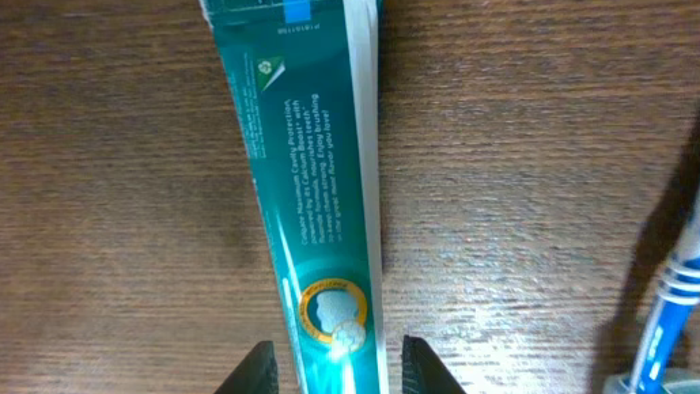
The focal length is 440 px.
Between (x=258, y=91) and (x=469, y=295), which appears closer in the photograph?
(x=258, y=91)

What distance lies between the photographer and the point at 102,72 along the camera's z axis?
9.7 cm

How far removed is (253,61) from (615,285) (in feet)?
0.326

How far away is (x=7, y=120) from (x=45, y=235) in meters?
0.030

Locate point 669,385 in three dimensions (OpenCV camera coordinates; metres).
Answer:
(0.077, 0.046, 0.109)

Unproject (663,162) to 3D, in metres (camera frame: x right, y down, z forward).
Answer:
(0.069, -0.008, 0.100)

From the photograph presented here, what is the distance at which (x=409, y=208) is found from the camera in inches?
4.16

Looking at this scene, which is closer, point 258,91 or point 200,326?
point 258,91

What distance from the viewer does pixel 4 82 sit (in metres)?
0.098

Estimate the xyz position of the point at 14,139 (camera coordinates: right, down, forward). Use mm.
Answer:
(-82, -14, 103)

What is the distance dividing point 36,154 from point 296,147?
0.229 feet

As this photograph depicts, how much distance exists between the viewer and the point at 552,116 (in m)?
0.097

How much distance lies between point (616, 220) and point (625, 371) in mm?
44

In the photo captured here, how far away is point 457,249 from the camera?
108 millimetres

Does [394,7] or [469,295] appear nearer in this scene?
[394,7]

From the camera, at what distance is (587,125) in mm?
98

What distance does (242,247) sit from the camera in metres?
0.110

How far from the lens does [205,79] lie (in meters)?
0.097

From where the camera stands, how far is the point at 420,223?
0.107 meters

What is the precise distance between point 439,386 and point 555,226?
5.3 centimetres
